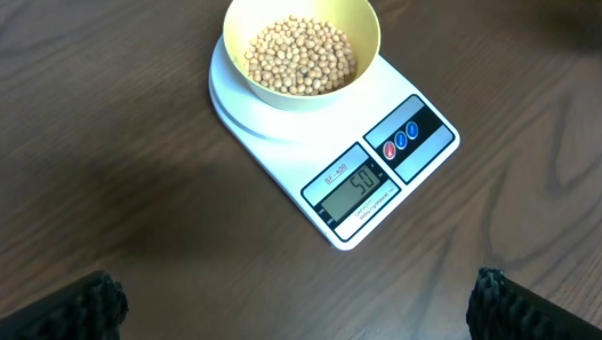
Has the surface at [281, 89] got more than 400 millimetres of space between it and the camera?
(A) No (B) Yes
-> A
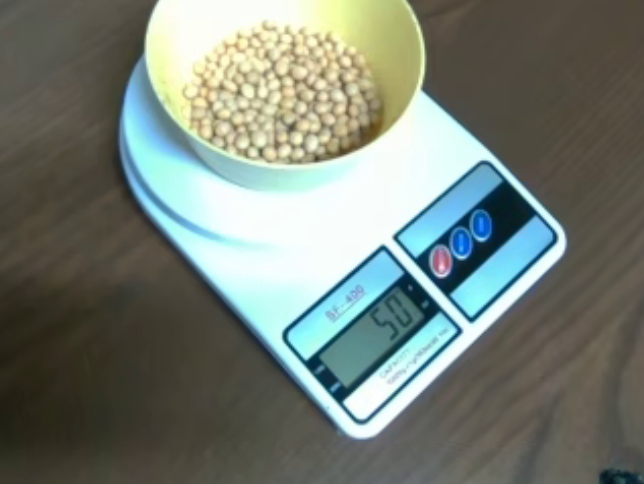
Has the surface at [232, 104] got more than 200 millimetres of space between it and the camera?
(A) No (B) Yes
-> B
